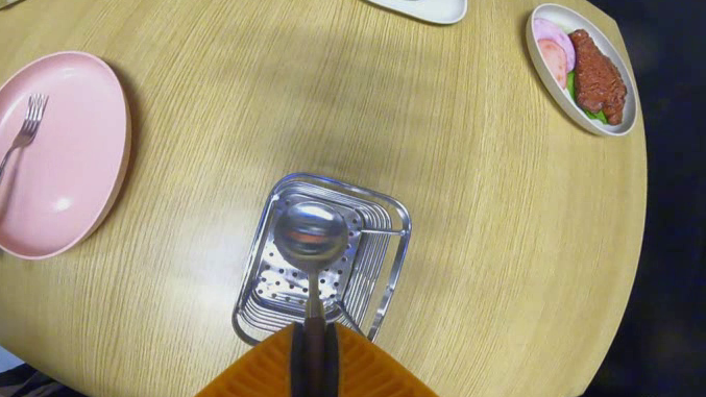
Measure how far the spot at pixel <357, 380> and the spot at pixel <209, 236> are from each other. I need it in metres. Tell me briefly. Close to 0.186 m.
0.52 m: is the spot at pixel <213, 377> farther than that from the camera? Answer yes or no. no
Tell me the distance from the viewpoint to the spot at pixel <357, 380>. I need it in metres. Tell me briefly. Looks like 0.095 m.
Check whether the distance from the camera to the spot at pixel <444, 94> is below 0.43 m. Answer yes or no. yes
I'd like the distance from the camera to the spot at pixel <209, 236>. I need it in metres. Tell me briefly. 0.241 m.
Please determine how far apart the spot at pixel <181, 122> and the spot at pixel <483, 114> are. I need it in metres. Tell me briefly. That's roughly 0.270 m.
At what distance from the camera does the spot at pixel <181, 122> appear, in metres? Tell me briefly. I'd estimate 0.247 m.
